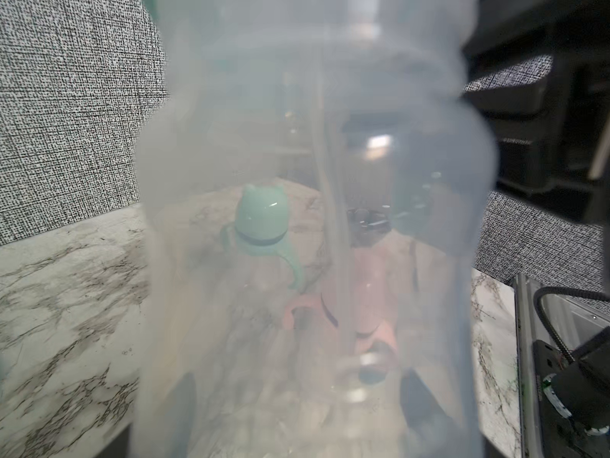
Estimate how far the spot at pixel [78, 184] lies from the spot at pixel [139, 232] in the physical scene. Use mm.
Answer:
~141 mm
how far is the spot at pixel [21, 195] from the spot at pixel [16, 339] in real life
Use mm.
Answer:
~235 mm
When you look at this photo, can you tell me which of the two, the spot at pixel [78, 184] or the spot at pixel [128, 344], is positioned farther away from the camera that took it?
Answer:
The spot at pixel [78, 184]
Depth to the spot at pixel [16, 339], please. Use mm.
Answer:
~263 mm
